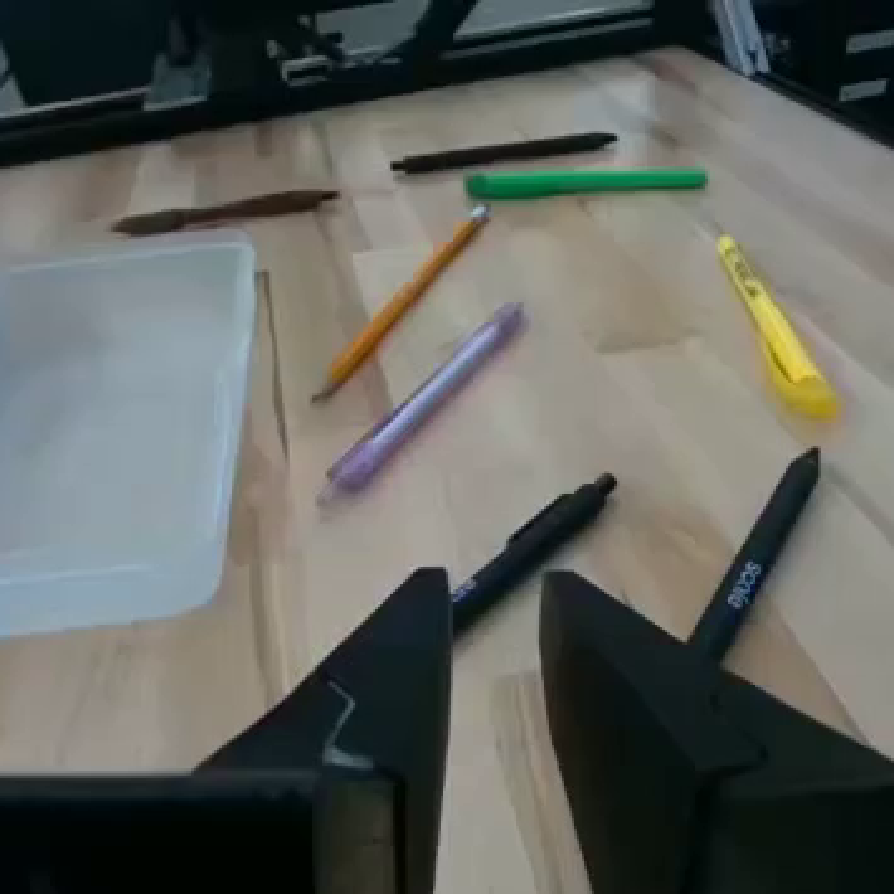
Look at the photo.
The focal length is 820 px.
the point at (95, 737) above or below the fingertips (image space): Below.
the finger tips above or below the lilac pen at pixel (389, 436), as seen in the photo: Below.
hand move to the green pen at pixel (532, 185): Right: 5.6cm / up: 4.4cm / forward: 42.1cm.
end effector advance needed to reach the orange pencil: 26.0cm.
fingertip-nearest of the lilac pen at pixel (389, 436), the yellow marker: The lilac pen.
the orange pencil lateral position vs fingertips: Left: 4.3cm.
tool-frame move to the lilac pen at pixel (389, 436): Left: 2.3cm / down: 4.3cm / forward: 20.1cm.
